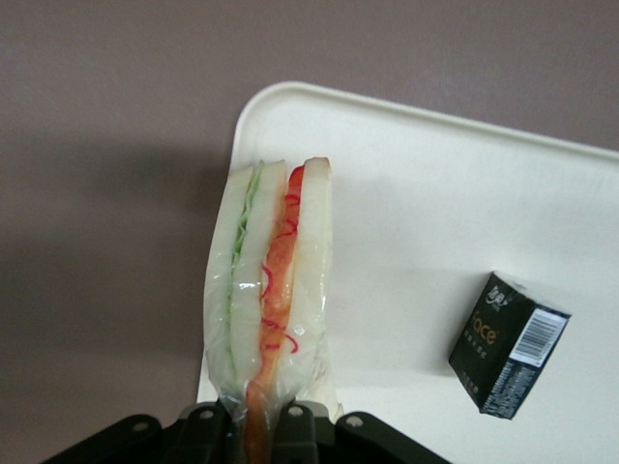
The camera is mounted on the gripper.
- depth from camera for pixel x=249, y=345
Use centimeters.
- 13.5cm.
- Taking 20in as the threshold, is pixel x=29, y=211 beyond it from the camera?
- No.
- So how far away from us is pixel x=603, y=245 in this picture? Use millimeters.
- 249mm.
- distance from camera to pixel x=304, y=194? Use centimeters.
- 17.1cm.
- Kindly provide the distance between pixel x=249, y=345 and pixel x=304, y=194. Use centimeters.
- 7.1cm.
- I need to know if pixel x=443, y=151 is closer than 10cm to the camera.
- No.
